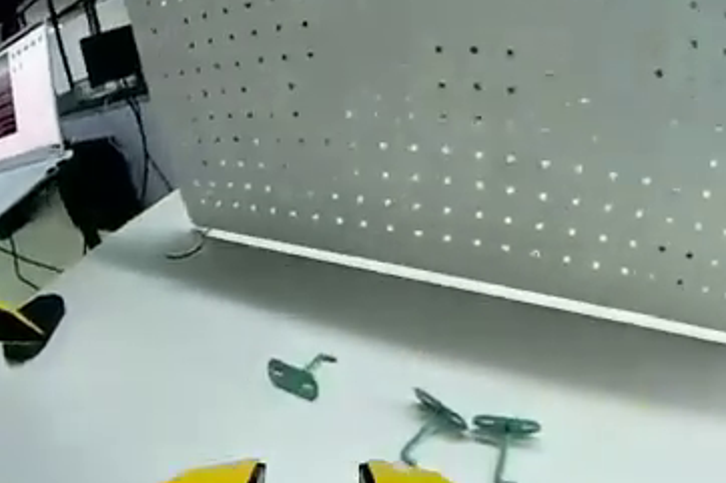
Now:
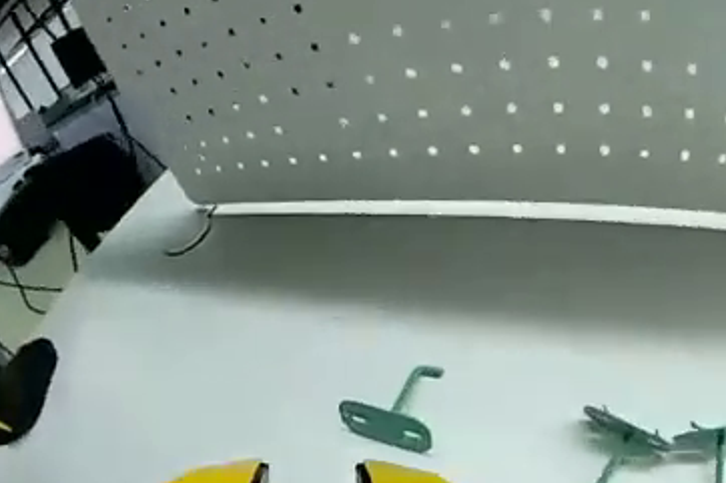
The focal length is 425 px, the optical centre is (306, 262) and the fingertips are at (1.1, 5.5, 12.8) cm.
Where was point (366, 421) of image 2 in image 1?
[282, 375]
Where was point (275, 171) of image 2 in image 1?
[258, 215]
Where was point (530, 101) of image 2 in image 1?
[459, 207]
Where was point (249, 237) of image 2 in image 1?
[228, 257]
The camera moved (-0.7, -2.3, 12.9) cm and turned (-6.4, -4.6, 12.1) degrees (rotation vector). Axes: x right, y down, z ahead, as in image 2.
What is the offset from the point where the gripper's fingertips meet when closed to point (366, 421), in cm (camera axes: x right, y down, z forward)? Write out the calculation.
In image 1: (282, 375)
Lens distortion: small
With the camera's turn undone = (282, 375) rotated by (6.4, 4.6, -12.1) degrees = (335, 325)
Disparity in y = 325 - 421 = -96 px
Pixels from centre = 325 - 262 = 63 px
Depth = (focal length * move down - pixels from centre * move ahead) / disparity = (425 * (-2.3) - 63 * 12.9) / (-96) = (-977.5 - 812.7) / (-96) = -1790.2 / (-96) = 18.6 cm
Right of the camera: about 2.8 cm
Down from the camera: about 7.4 cm
From the fingertips = (right, down, depth) - fingertips = (2.8, 7.4, 18.6) - (1.1, 5.5, 12.8) = (1.7, 1.9, 5.8) cm
Would the fingertips close on that exact spot? no
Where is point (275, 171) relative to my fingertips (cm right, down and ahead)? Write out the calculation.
In image 1: (258, 215)
Lens distortion: small
With the camera's turn undone = (258, 215) rotated by (6.4, 4.6, -12.1) degrees = (278, 175)
Disparity in y = 175 - 171 = 4 px, too small to triangulate
Estimated depth: about 31.5 cm
Right of the camera: about -2.3 cm
Down from the camera: about -6.9 cm
From the fingertips = (right, down, depth) - fingertips = (-2.3, -6.9, 31.5) - (1.1, 5.5, 12.8) = (-3.4, -12.4, 18.7) cm
Would the fingertips close on that exact spot? no
